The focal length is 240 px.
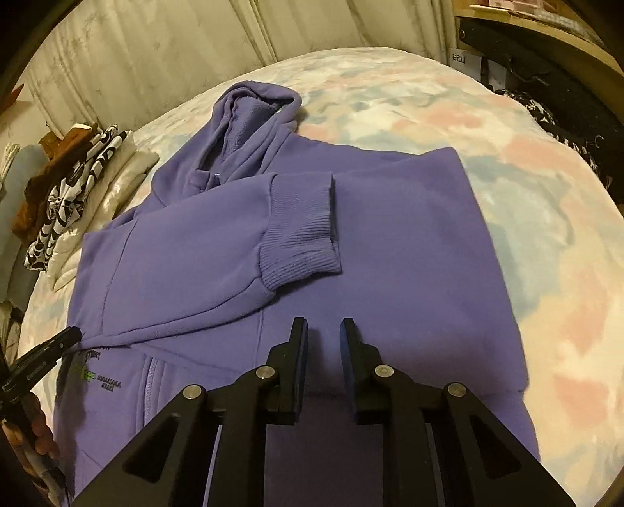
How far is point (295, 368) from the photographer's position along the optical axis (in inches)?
3.41

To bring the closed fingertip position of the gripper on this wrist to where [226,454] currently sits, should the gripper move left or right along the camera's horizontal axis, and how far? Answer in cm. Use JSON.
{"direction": "left", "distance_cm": 2.4}

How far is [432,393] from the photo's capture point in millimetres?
68

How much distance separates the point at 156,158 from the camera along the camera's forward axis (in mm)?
408

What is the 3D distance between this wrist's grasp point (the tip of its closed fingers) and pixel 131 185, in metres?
0.484

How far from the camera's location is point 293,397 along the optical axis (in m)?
0.073

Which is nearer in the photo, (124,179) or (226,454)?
(226,454)

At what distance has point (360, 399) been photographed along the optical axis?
0.072 metres

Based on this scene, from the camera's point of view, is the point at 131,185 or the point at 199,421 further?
the point at 131,185

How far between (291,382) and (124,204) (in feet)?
1.618

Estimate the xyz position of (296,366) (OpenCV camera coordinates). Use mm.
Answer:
(-8, 41, 88)

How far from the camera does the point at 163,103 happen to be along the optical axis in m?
0.985

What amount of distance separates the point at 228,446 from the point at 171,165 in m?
0.368

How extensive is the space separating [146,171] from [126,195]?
77mm

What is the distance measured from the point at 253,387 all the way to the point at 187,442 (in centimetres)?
3.2

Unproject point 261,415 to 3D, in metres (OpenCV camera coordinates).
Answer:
(-0.017, 0.049, 0.063)

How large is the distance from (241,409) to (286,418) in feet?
0.056

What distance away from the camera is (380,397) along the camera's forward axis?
0.072m

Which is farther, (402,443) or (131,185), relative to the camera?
(131,185)

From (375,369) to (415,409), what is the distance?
2.4 cm

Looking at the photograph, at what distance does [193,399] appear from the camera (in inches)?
2.48

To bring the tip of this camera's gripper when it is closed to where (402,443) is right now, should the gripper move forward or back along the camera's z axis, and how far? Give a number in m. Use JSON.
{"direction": "back", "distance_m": 0.081}

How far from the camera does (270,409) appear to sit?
0.067 meters

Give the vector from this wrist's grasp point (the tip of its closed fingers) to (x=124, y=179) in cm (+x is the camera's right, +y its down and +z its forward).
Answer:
(-37.9, -20.2, 20.4)

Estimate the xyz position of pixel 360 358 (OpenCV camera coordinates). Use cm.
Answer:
(1.9, 3.9, 9.2)
